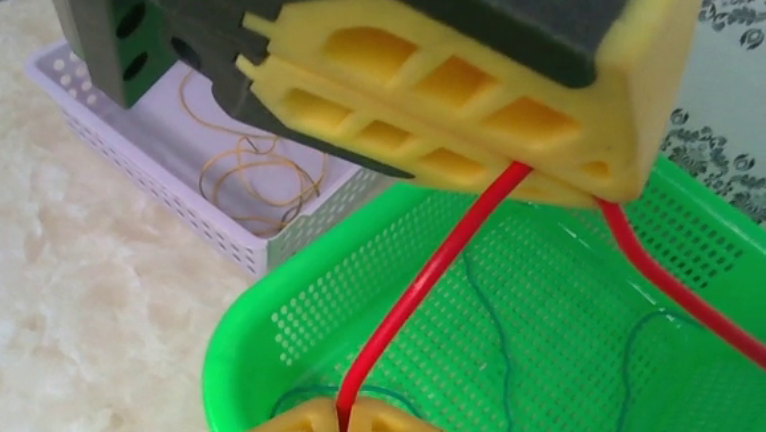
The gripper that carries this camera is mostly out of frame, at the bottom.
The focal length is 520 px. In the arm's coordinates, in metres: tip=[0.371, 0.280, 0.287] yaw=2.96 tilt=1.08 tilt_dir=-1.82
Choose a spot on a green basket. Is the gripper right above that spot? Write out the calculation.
Green basket: at (543, 354)
Where the gripper would land: below the picture
Offset right in the picture ~ 0.190 m
Offset up in the picture ~ 0.129 m
Picture right, in the arm's axes = (cos(yaw), sin(yaw)) = (cos(2.96), sin(2.96)) = (-0.984, 0.181)
Picture up, in the arm's axes = (-sin(yaw), cos(yaw)) = (-0.181, -0.984)
Move = offset right * picture right + offset up * picture up = 0.190 * (-0.984, 0.181) + 0.129 * (-0.181, -0.984) = (-0.210, -0.093) m
Goal = tip + move = (0.371, 0.280) + (-0.210, -0.093) = (0.161, 0.187) m
Distance to move = sqrt((-0.210)**2 + (-0.093)**2) = 0.230 m
Lined up (within 0.02 m)? 0.230 >= 0.02, so no
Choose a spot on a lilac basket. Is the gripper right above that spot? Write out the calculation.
Lilac basket: at (153, 141)
Where the gripper would land: below the picture
Offset right in the picture ~ -0.137 m
Offset up in the picture ~ 0.313 m
Picture right, in the arm's axes = (cos(yaw), sin(yaw)) = (cos(2.96), sin(2.96)) = (-0.984, 0.181)
Picture up, in the arm's axes = (-sin(yaw), cos(yaw)) = (-0.181, -0.984)
Move = offset right * picture right + offset up * picture up = -0.137 * (-0.984, 0.181) + 0.313 * (-0.181, -0.984) = (0.078, -0.333) m
Goal = tip + move = (0.371, 0.280) + (0.078, -0.333) = (0.449, -0.053) m
Distance to move = sqrt(0.078**2 + (-0.333)**2) = 0.342 m
Lined up (within 0.02 m)? 0.342 >= 0.02, so no
